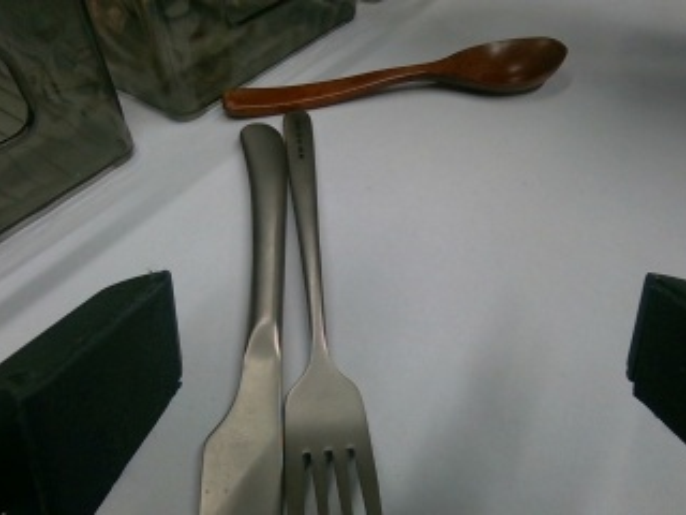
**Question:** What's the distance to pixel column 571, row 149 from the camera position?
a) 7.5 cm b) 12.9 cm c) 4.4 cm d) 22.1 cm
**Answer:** d) 22.1 cm

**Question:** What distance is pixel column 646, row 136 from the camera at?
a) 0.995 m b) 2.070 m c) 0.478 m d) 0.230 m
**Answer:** d) 0.230 m

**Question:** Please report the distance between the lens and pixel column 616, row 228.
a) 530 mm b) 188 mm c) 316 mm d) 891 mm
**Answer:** b) 188 mm

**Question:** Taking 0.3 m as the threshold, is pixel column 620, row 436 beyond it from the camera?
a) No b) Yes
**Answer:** a) No

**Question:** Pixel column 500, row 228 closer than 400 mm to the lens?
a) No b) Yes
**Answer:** b) Yes

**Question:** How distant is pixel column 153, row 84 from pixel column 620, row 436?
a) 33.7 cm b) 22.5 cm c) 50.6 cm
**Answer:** b) 22.5 cm

